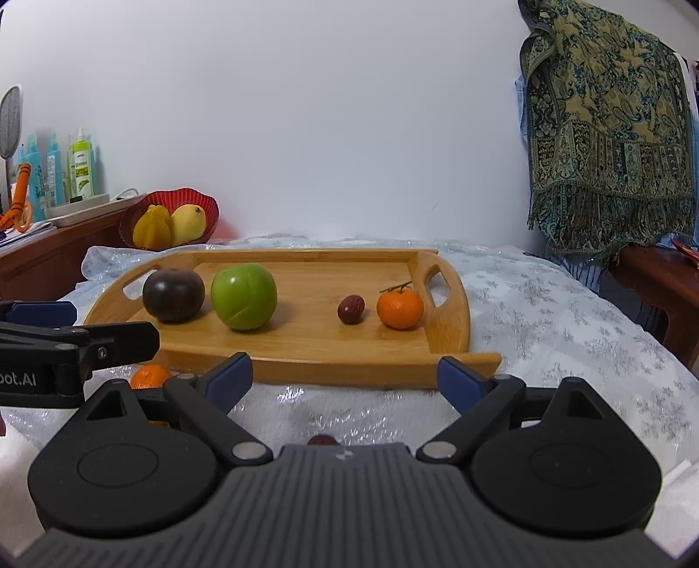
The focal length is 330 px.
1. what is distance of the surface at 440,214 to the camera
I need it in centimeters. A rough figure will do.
72 centimeters.
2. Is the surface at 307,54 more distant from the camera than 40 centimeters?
Yep.
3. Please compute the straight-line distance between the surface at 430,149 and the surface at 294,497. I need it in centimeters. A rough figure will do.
73 centimeters.
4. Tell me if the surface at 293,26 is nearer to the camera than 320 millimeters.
Nope.
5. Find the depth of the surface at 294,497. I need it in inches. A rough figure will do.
2 inches.
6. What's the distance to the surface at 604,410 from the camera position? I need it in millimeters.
61 millimeters.
